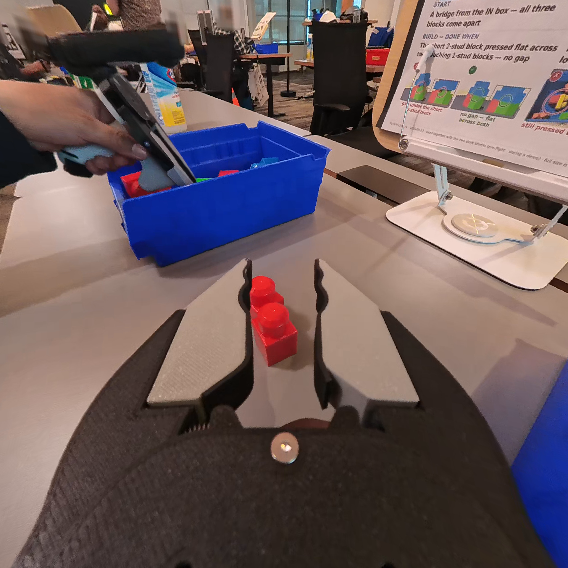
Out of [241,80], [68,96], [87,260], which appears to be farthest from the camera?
[241,80]

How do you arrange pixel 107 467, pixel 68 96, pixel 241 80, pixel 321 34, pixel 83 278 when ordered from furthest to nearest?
pixel 241 80
pixel 321 34
pixel 83 278
pixel 68 96
pixel 107 467

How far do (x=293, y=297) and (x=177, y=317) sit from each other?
0.666 ft

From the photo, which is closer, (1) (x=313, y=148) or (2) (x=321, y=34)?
(1) (x=313, y=148)

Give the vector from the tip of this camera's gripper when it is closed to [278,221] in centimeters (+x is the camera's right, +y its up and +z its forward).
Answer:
(-0.9, 8.6, 23.0)

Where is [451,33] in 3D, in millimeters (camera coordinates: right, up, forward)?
(174, 259, 246)

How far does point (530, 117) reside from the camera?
221mm

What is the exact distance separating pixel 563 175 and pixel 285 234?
29.7 cm

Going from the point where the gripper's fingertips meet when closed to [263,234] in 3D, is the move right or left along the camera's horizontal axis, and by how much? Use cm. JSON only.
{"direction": "left", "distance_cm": 3.3}

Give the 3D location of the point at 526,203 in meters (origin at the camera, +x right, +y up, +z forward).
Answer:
(1.827, 0.604, 1.798)

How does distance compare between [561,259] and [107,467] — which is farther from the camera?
[561,259]

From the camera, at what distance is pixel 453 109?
263mm

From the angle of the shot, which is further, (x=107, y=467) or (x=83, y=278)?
(x=83, y=278)

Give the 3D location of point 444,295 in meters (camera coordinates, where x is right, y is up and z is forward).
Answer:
(0.192, -0.014, 0.284)

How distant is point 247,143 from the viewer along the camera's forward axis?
470 mm

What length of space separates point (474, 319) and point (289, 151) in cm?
37.3

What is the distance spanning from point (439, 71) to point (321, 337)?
0.350 metres

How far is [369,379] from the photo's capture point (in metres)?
0.068

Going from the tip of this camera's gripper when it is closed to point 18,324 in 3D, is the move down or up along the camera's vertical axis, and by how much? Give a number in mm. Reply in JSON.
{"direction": "down", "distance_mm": 60}

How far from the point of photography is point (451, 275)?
0.307 metres

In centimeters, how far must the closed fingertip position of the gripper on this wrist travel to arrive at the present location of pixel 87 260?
33.3

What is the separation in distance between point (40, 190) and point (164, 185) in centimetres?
38.9

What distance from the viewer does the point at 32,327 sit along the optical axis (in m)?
0.259

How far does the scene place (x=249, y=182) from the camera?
30.3 cm

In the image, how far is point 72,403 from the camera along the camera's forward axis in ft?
0.674

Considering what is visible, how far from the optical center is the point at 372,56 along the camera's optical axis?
7.137ft

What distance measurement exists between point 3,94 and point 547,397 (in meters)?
0.559
